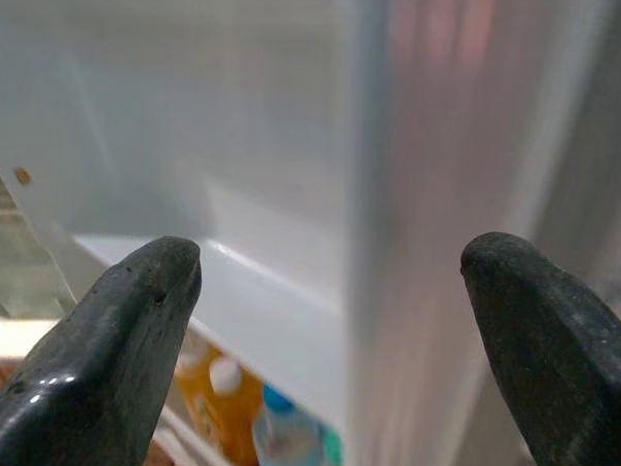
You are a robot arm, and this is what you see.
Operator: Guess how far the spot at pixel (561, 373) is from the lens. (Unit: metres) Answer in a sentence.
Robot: The depth of the spot at pixel (561, 373) is 0.066 m.
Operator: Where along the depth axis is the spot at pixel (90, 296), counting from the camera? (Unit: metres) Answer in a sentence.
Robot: The distance from the camera to the spot at pixel (90, 296) is 0.067 m.
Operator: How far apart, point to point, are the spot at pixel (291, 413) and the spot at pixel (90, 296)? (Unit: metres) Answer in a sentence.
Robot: The spot at pixel (291, 413) and the spot at pixel (90, 296) sit about 0.323 m from each other.
